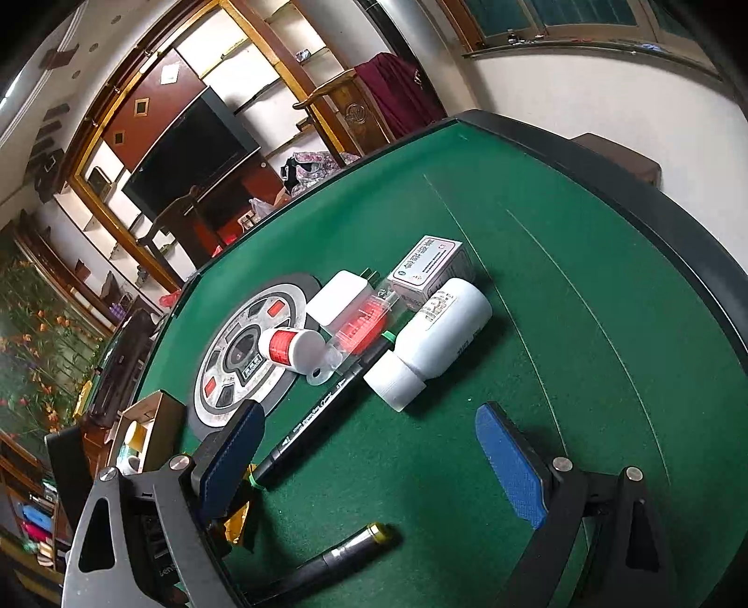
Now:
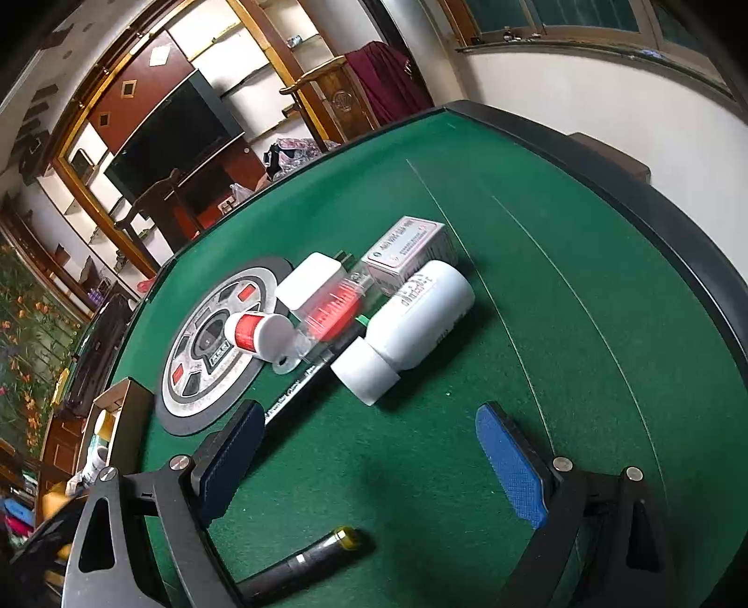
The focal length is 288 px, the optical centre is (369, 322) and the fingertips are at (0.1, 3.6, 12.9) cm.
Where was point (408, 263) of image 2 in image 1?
[431, 280]
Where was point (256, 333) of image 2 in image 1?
[291, 348]
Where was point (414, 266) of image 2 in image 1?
[436, 283]
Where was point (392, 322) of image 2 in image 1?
[418, 336]
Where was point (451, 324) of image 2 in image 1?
[471, 336]
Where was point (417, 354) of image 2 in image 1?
[441, 365]
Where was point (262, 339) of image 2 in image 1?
[297, 354]
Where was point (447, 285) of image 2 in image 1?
[466, 300]
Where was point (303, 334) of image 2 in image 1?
[334, 348]
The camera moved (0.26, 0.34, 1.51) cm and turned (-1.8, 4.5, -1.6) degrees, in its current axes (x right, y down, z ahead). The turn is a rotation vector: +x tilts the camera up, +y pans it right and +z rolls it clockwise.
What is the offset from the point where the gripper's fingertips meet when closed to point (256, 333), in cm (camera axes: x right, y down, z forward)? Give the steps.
In image 1: (291, 348)
Lens distortion: too large to triangulate
Estimated depth ≈ 18.0 cm
Right of the camera ≈ -7.4 cm
Down from the camera ≈ 0.7 cm
From the fingertips = (right, down, depth) − fingertips = (-7.4, 0.7, 18.0) − (0.1, 3.6, 12.9) = (-7.5, -2.9, 5.1) cm
Is that point where the fingertips would close? no
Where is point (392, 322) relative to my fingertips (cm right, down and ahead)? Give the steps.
In image 1: (418, 336)
Lens distortion: small
Without the rotation = (418, 336) rotated by (1.8, -4.5, 1.6) degrees = (395, 328)
Parallax in y = 328 − 322 = 6 px, too small to triangulate
Estimated depth ≈ 13.4 cm
Right of the camera = (x − centre x) × depth ÷ focal length = (392 − 369) × 13.4 ÷ 288 = 1.1 cm
Down from the camera = (y − centre y) × depth ÷ focal length = (322 − 322) × 13.4 ÷ 288 = 0.0 cm
From the fingertips = (right, down, depth) − fingertips = (1.1, 0.0, 13.4) − (0.1, 3.6, 12.9) = (1.0, -3.6, 0.5) cm
Is that point where the fingertips would close? no
